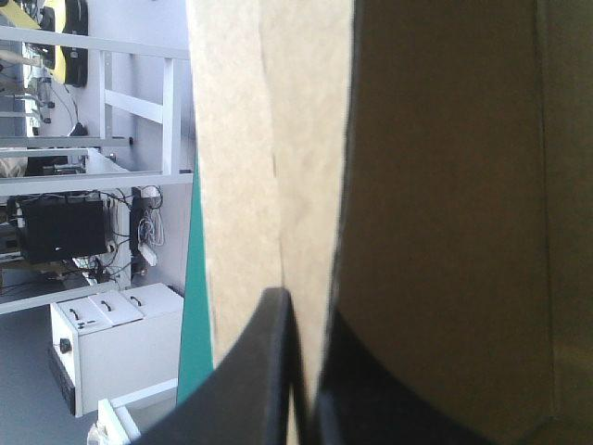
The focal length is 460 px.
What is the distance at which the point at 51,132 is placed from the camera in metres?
4.813

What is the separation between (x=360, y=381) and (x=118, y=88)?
370.1 centimetres

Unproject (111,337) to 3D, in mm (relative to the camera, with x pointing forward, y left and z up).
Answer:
(2540, 996, -761)

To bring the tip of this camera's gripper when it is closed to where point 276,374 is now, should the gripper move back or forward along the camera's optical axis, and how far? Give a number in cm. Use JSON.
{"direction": "back", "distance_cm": 4.2}

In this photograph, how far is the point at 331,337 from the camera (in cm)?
8.9

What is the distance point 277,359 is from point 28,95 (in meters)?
5.336

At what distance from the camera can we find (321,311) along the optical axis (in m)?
0.091

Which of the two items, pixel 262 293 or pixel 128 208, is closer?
pixel 262 293

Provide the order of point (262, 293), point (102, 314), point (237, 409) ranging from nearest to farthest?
point (237, 409), point (262, 293), point (102, 314)

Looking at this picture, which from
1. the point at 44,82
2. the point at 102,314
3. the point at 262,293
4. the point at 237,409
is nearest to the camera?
the point at 237,409

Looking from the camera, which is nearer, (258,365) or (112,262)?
(258,365)

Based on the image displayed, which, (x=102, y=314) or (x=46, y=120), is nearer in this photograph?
(x=102, y=314)

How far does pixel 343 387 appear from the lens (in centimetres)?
7.3

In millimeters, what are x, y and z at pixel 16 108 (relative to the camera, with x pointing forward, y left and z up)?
(4619, 2758, 916)

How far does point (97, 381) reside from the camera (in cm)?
254.0

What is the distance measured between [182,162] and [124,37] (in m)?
1.111

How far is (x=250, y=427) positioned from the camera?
62mm

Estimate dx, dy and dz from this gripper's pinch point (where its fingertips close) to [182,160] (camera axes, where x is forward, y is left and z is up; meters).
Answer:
(2.658, 0.667, 0.267)

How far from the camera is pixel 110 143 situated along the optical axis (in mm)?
3466

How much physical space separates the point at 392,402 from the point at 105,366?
2835 mm

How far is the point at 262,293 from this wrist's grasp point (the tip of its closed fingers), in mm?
12

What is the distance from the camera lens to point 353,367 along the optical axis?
7.9 centimetres

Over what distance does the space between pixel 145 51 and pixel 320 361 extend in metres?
2.534

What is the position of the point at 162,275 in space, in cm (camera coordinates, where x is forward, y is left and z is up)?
(309.7, 87.8, -51.4)

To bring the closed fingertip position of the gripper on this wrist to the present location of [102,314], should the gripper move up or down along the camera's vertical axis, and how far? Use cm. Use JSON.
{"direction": "down", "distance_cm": 63.6}

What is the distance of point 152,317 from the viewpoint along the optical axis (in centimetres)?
264.5

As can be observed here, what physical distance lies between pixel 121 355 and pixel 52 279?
1.400m
